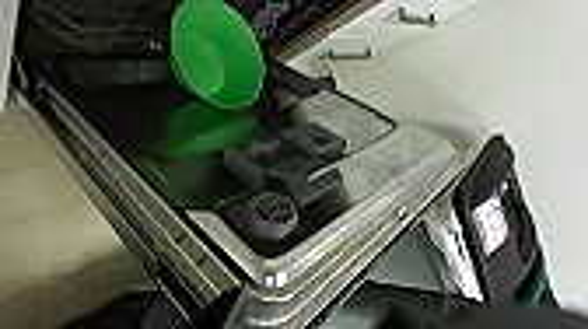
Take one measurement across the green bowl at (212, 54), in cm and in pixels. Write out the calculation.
Actual span ≈ 18.2 cm
Edges: (173, 54), (260, 54)
Apparent span = 260 − 173 = 87 px
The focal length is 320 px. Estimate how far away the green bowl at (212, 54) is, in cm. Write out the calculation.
Depth = focal length × actual span / apparent span = 320 × 18.2 / 87 = 66.9 cm
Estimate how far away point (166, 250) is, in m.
0.347
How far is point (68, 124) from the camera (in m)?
0.465
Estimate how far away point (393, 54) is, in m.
1.148
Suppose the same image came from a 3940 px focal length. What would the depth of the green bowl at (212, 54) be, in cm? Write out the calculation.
Depth = focal length × actual span / apparent span = 3940 × 18.2 / 87 = 824.2 cm
